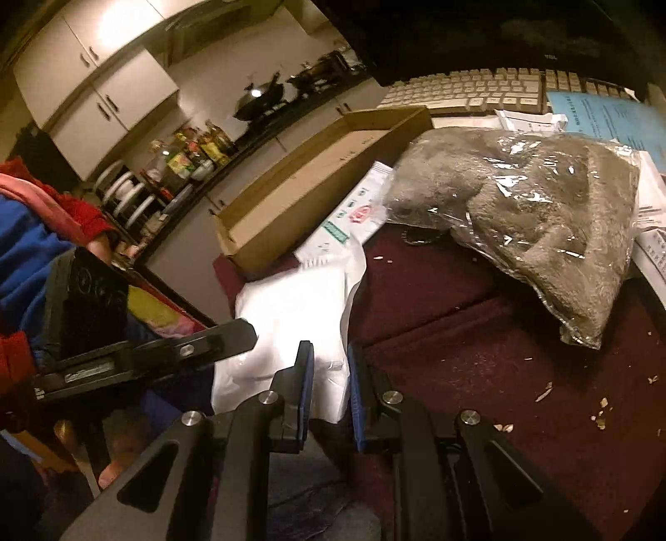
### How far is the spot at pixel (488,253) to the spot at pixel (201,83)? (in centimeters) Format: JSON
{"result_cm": 166.8}

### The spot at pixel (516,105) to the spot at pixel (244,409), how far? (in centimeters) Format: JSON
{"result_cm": 36.4}

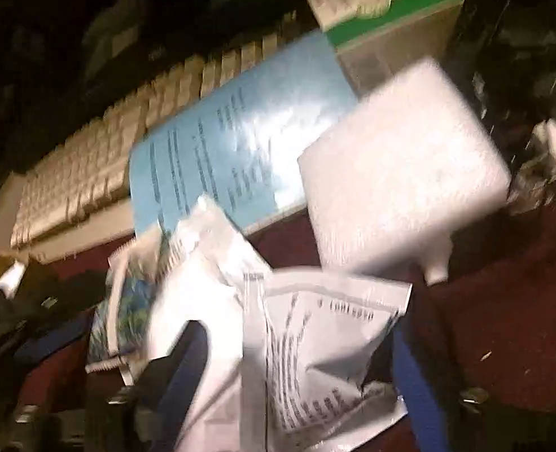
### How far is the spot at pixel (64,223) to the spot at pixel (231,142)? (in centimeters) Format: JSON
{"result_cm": 21.9}

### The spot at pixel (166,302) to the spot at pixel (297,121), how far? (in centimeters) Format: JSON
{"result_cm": 11.8}

